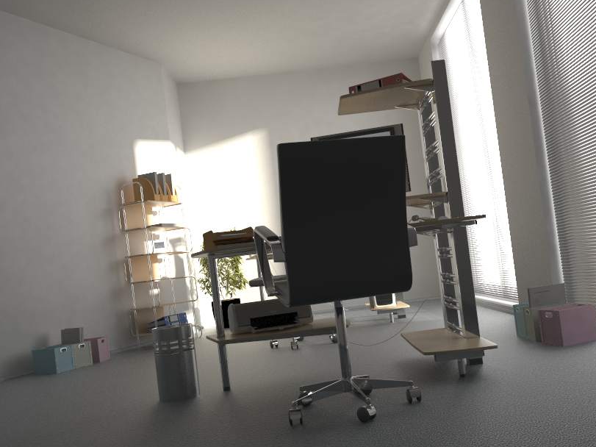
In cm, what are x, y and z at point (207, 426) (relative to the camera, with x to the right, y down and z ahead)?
(-37, 82, 264)

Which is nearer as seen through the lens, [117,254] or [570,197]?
[570,197]

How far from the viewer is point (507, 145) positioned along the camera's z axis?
4.94 meters

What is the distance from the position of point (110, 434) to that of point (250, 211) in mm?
5387

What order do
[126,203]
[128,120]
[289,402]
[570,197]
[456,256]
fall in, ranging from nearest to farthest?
[289,402]
[456,256]
[570,197]
[126,203]
[128,120]

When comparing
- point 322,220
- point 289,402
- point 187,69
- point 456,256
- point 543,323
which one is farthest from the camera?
point 187,69

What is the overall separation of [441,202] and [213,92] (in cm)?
529

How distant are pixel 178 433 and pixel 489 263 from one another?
420 cm

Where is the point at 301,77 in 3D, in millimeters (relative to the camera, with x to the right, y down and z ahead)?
(49, -1797, 8092)

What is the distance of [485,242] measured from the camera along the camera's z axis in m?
6.13

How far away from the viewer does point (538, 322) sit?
12.2 feet

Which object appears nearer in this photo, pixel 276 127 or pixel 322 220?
pixel 322 220

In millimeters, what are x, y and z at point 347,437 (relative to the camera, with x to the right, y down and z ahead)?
(171, 732, 2203)

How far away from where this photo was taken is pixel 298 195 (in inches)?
93.7

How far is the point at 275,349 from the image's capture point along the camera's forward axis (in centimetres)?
487

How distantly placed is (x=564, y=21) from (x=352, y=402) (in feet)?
8.57

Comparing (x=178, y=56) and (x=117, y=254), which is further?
(x=178, y=56)

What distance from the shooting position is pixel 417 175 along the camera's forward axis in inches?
314

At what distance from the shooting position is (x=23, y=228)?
5443 millimetres

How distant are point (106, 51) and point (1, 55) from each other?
1255 mm

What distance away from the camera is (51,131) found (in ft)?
19.2

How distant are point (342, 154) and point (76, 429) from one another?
1.72 m

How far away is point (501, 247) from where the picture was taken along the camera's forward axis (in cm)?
565
